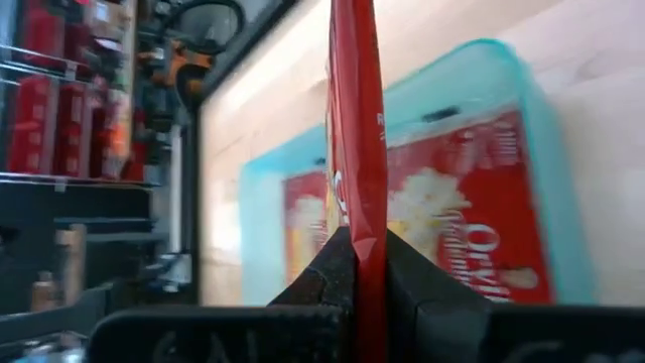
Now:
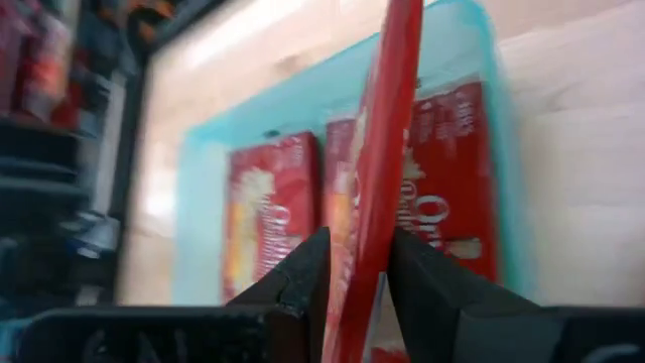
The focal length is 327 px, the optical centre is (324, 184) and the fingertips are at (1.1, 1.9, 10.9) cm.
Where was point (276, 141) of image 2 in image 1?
[324, 165]
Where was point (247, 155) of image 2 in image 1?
[300, 182]
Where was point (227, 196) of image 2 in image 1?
[284, 222]
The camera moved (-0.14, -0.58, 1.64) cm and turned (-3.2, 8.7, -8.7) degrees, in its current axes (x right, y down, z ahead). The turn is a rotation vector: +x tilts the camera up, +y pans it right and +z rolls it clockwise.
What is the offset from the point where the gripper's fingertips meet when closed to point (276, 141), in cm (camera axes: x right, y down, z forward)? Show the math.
Match in image 1: (324, 165)
Lens distortion: small
With the camera's turn undone = (324, 165) rotated by (3.2, -8.7, 8.7) degrees = (278, 143)
Shift in x = 278 − 276 = 2 px, too small to triangulate
Depth by eye ≈ 25.0 cm
Right of the camera = (x − centre x) × depth ÷ focal length = (276 − 324) × 25.0 ÷ 327 = -3.7 cm
Down from the camera = (y − centre y) × depth ÷ focal length = (141 − 184) × 25.0 ÷ 327 = -3.3 cm
Offset = (right, down, depth) − fingertips = (-3.7, -3.3, 25.0) − (1.1, 1.9, 10.9) = (-4.8, -5.2, 14.1) cm
Is that point where the fingertips would close? no
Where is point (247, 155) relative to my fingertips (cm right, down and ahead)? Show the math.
Match in image 1: (300, 182)
Lens distortion: small
With the camera's turn undone = (300, 182) rotated by (3.2, -8.7, 8.7) degrees = (251, 156)
Shift in x = 251 − 247 = 4 px, too small to triangulate
Depth by eye ≈ 27.0 cm
Right of the camera = (x − centre x) × depth ÷ focal length = (247 − 324) × 27.0 ÷ 327 = -6.4 cm
Down from the camera = (y − centre y) × depth ÷ focal length = (155 − 184) × 27.0 ÷ 327 = -2.4 cm
Offset = (right, down, depth) − fingertips = (-6.4, -2.4, 27.0) − (1.1, 1.9, 10.9) = (-7.5, -4.3, 16.1) cm
Is that point where the fingertips would close? no
